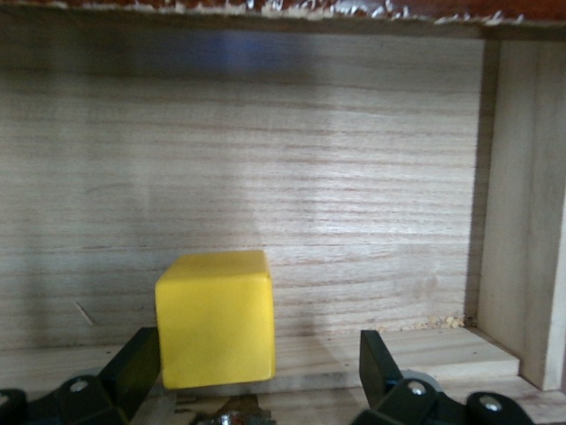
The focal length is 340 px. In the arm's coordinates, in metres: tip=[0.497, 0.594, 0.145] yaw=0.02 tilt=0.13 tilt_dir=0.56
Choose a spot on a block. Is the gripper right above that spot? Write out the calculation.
Block: at (215, 319)
Going straight down, the gripper lands at: (262, 338)
Offset right in the picture ≈ -0.021 m
Offset up in the picture ≈ 0.016 m
Picture right, in the arm's axes = (cos(yaw), sin(yaw)) = (cos(0.02), sin(0.02)) = (1.000, 0.020)
Picture up, in the arm's axes = (-sin(yaw), cos(yaw)) = (-0.020, 1.000)
Move = offset right × picture right + offset up × picture up = -0.021 × (1.000, 0.020) + 0.016 × (-0.020, 1.000) = (-0.021, 0.016) m
Target = tip + move = (0.497, 0.594) + (-0.021, 0.016) = (0.476, 0.610) m
Distance to move = √((-0.021)² + 0.016²) = 0.026 m
Lined up (within 0.02 m)? 0.026 ≥ 0.02, so no
